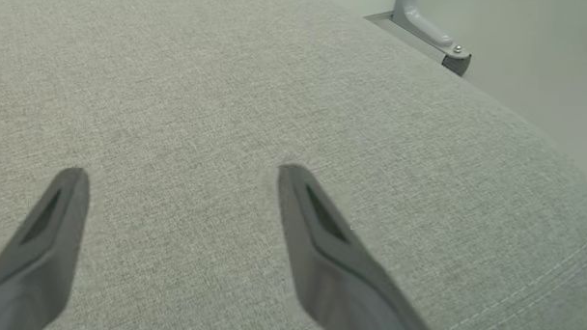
Out of pixel <324, 270> and pixel <499, 296>, which one is the farther away?
Answer:
pixel <499, 296>
Out of pixel <95, 169> and pixel <427, 68>, which one is the farther away?
Answer:
pixel <427, 68>
Out of pixel <1, 210> and pixel <440, 193>, which one is the farther away?
Answer:
pixel <440, 193>
So how far is pixel <1, 210> from pixel <118, 273> (centimetres)? Just the number.
Answer:
7.0
Now find how far pixel <440, 193> is from pixel <324, 270>. (in centimetres) Just the number.
Answer:
20.2
distance camera pixel <118, 273>
(in centimetres) Just the number.
Answer:
20.2
